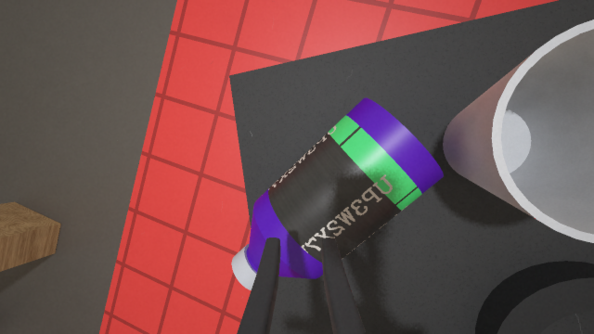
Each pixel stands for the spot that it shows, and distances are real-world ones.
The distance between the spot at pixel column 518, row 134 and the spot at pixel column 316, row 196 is 14 centimetres.
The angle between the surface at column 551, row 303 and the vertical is 90°.
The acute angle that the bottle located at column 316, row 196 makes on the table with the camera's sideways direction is 43°.
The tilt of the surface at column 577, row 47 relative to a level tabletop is 83°.
